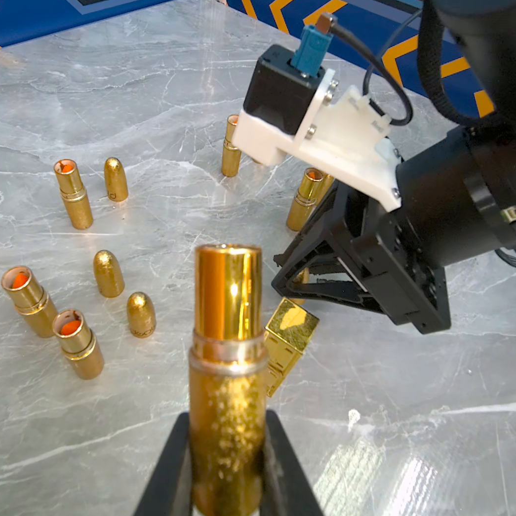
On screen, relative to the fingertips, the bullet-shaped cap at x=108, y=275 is higher.
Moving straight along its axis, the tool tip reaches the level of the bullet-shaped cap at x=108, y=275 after 14.1 centimetres.
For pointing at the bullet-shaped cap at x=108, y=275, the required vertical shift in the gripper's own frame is down.
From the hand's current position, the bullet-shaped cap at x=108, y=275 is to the left.
